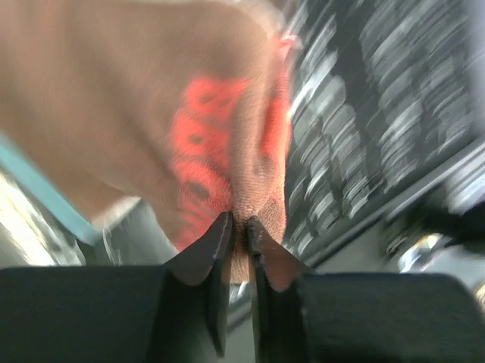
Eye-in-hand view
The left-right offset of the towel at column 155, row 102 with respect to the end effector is six centimetres to the left.
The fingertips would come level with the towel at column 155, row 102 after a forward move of eight centimetres.
